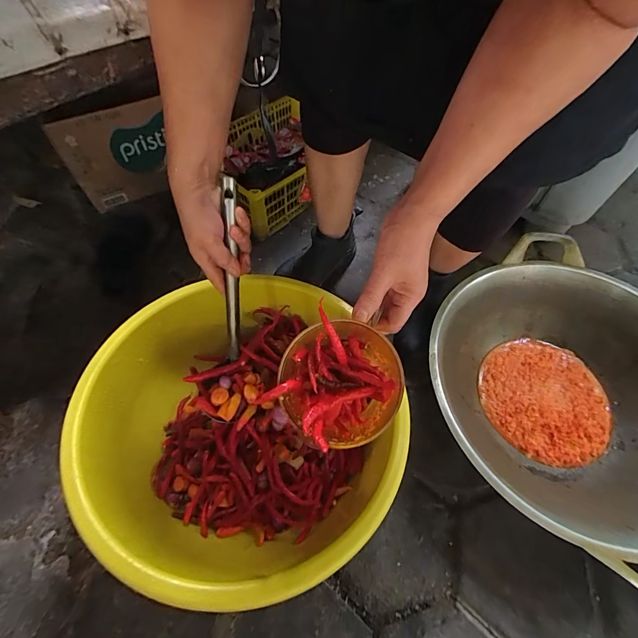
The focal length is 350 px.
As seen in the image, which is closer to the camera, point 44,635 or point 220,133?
point 220,133

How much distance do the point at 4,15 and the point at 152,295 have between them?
537mm

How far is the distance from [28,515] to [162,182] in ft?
2.47

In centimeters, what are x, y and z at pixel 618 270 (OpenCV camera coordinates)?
(71.0, -11.5, 82.7)

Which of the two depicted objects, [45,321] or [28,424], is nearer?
[28,424]

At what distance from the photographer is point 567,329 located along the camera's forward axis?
26.92 inches

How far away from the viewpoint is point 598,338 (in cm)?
66.8

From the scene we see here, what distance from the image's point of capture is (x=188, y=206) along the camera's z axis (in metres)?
0.41

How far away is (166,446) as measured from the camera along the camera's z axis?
57.1 centimetres

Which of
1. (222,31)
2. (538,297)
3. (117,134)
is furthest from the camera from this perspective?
(117,134)

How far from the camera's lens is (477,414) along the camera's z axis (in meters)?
0.60

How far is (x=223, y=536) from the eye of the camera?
1.660 ft

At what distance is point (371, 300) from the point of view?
343mm

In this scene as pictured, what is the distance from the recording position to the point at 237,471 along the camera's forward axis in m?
0.52

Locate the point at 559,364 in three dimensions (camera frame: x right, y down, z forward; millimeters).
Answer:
(455, 85, 659)

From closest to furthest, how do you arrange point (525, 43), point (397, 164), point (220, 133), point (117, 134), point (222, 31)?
point (525, 43) < point (222, 31) < point (220, 133) < point (117, 134) < point (397, 164)

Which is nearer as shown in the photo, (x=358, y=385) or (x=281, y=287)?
(x=358, y=385)

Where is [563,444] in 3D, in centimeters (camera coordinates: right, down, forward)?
(40.8, 20.9, 58.0)

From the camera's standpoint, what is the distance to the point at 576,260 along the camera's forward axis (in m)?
0.65

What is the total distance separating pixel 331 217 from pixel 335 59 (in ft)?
0.99

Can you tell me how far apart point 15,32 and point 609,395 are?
969 mm

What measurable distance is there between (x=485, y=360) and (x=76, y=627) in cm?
75.7
